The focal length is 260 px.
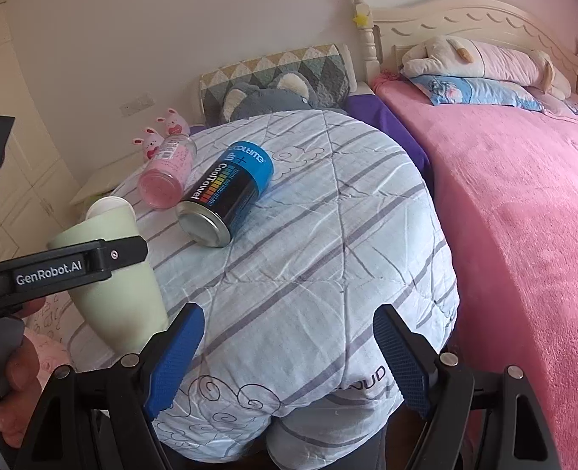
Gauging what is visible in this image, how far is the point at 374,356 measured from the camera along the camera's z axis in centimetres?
16.4

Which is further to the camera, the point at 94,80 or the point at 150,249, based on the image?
the point at 94,80

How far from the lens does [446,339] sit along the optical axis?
0.947ft

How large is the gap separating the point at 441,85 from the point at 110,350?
3.854 ft

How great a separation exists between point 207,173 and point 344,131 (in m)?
0.23

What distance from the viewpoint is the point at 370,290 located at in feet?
0.61

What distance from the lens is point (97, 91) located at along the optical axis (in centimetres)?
114.2

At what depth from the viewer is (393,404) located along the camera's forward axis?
192 mm

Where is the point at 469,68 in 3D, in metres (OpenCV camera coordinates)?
(0.765, -0.711, 0.739)

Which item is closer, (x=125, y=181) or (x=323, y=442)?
(x=323, y=442)

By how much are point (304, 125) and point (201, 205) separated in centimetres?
28.3

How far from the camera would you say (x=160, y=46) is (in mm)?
1002

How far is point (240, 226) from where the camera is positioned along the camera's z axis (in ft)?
0.89

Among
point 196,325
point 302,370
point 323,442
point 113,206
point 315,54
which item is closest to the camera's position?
point 196,325

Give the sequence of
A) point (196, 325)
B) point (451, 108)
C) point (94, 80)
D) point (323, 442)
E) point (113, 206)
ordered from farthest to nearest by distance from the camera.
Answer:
point (94, 80), point (451, 108), point (113, 206), point (323, 442), point (196, 325)

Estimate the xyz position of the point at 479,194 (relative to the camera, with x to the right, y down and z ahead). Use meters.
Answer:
(0.395, -0.086, 0.435)

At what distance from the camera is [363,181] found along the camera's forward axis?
10.98 inches

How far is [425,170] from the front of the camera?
1.898 ft

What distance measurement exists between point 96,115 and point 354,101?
5.265 ft

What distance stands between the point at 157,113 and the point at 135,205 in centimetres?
125.3

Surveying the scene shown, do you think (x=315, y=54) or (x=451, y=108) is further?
(x=315, y=54)

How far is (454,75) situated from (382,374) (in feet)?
3.83

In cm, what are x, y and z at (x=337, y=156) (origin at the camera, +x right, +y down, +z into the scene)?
(6.4, -10.3, 33.0)
